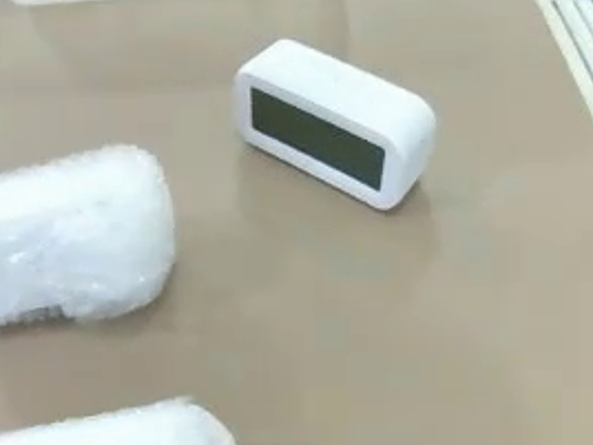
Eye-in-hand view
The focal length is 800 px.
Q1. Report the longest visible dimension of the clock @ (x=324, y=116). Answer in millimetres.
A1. 140

